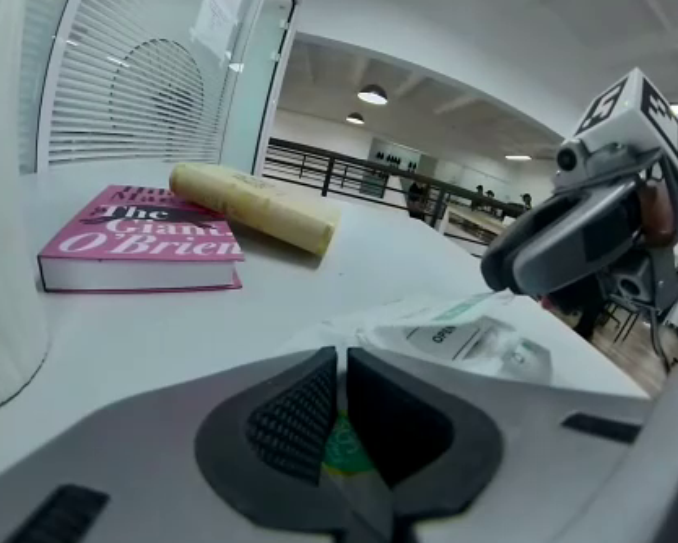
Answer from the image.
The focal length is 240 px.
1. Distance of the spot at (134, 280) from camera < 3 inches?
no
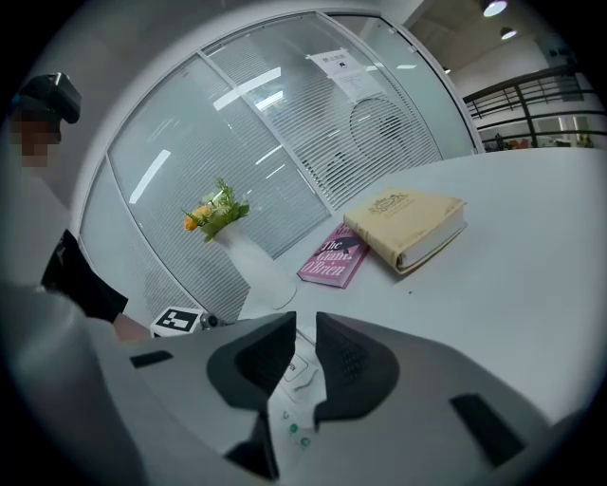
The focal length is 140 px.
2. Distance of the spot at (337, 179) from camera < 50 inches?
yes
